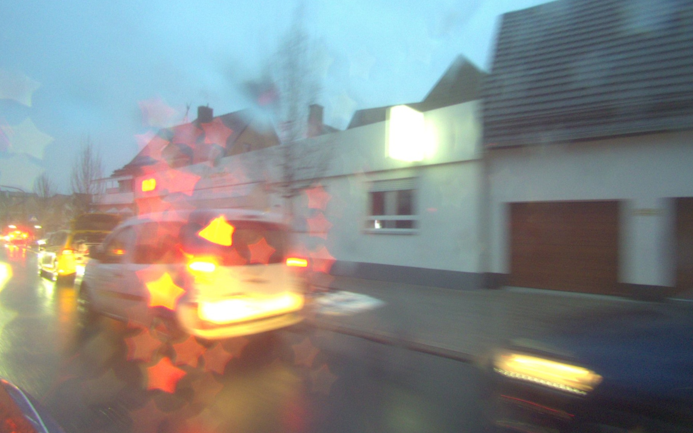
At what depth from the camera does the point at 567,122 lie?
877 cm

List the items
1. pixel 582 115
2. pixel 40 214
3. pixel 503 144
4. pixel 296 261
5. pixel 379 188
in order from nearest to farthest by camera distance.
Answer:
pixel 296 261 < pixel 582 115 < pixel 503 144 < pixel 379 188 < pixel 40 214

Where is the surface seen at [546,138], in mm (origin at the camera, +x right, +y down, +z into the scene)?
(4621, -1765, 9022)

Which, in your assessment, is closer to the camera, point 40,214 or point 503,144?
point 503,144

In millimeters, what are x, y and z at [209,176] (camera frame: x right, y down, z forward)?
(-6712, -1904, 18731)

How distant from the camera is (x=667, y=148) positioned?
26.1 ft

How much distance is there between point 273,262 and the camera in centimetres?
500

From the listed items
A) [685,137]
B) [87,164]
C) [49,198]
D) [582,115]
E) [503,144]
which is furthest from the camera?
[49,198]

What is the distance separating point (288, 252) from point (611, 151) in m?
7.54

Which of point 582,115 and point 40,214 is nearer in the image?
point 582,115

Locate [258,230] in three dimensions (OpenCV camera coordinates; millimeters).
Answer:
(-1143, 177, 4946)

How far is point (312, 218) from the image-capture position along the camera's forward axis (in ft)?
45.6

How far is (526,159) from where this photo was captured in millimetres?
9380

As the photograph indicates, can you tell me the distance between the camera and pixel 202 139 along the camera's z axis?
3278cm

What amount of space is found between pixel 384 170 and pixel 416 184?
1.23 m

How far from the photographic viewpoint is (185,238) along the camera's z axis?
493cm

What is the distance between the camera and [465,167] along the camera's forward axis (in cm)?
989

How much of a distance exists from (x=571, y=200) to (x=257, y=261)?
7.71 m

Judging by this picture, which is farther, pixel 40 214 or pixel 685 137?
pixel 40 214

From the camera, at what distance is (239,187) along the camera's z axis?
16.1 m

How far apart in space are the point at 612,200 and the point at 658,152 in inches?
48.4

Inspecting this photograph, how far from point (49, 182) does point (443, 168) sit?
4066 centimetres

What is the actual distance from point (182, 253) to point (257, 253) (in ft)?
3.02
